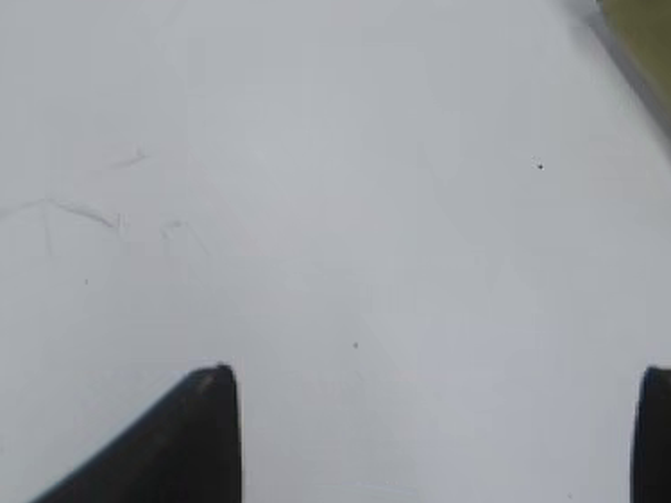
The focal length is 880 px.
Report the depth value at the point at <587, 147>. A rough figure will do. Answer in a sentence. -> The point at <587, 147> appears at a camera distance of 16 in.
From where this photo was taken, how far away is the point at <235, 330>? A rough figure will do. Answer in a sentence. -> The camera is separated from the point at <235, 330> by 15 in.
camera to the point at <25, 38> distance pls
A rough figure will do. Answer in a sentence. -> The distance from the camera to the point at <25, 38> is 18 in.
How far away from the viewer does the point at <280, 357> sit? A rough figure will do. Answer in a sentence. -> From the lens, the point at <280, 357> is about 14 in away.
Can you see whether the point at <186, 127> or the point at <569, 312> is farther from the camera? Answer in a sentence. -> Comparing the point at <569, 312> and the point at <186, 127>, the more distant object is the point at <186, 127>.
